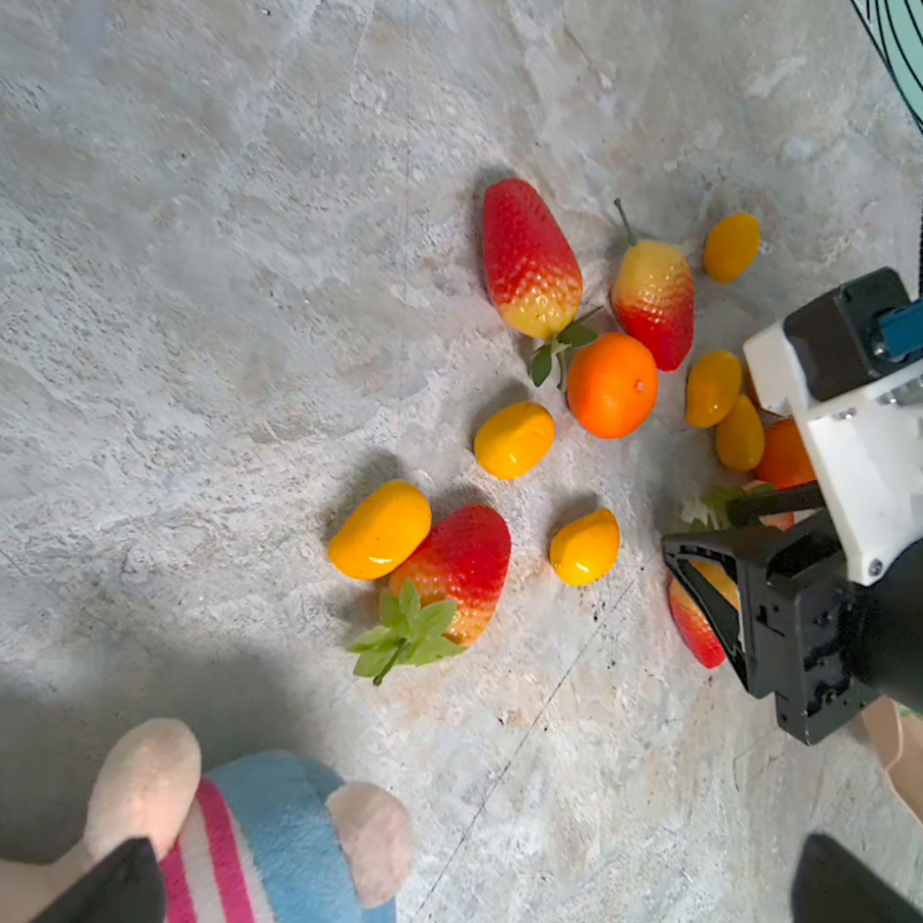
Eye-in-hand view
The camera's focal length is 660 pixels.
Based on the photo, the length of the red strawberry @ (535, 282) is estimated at 6.0 cm.
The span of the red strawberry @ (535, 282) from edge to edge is 3.6 cm.
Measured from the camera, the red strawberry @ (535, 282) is 25.5 cm away.
